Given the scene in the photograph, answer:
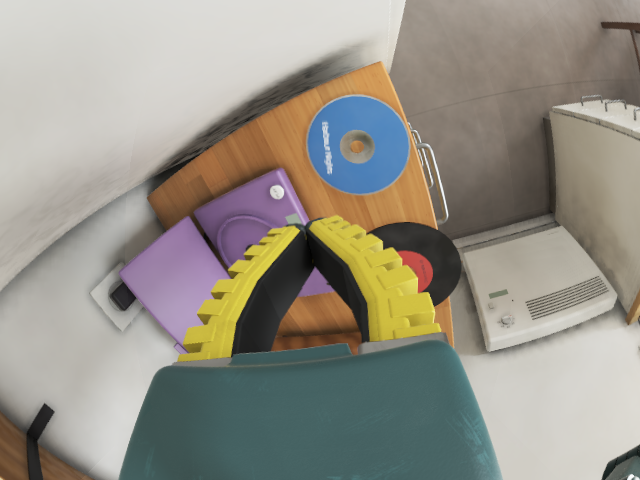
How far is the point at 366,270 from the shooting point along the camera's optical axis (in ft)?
0.286

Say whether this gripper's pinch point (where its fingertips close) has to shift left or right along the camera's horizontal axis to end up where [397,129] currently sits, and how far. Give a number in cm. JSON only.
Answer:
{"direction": "right", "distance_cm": 8.9}

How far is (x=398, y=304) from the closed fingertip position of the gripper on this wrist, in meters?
0.078

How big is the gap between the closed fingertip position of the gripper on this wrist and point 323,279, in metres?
0.230

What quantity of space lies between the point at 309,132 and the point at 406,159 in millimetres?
114

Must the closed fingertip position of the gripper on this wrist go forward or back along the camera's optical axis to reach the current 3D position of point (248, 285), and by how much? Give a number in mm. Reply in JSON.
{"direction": "back", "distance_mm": 45}

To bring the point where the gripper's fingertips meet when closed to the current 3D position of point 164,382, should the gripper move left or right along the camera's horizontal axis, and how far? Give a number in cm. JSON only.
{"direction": "left", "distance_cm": 3.4}

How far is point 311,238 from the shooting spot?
0.404 ft

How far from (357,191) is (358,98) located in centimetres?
11.0

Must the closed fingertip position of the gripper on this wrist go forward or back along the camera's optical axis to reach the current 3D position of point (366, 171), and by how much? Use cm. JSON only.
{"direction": "forward", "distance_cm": 13.7}

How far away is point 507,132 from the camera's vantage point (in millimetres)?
789

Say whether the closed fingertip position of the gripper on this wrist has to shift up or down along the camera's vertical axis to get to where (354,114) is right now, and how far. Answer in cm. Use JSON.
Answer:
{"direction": "up", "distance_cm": 13.9}

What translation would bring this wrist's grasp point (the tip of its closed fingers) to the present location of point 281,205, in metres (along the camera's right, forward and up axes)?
(-0.044, 0.171, 0.047)

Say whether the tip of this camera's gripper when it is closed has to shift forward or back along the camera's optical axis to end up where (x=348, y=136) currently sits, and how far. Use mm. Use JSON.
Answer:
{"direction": "forward", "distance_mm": 119}

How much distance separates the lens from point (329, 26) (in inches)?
5.44

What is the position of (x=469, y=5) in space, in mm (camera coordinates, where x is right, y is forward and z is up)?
(597, 539, 936)

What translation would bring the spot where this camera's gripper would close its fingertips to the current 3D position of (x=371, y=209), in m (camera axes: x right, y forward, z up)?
(0.070, 0.164, 0.041)

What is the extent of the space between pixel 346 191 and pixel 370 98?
115mm

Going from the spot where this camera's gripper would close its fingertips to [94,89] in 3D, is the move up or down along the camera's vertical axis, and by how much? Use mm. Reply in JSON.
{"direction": "up", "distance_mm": 70}

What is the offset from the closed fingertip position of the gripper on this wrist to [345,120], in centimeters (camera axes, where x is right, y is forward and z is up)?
(3.3, 11.0, 13.4)
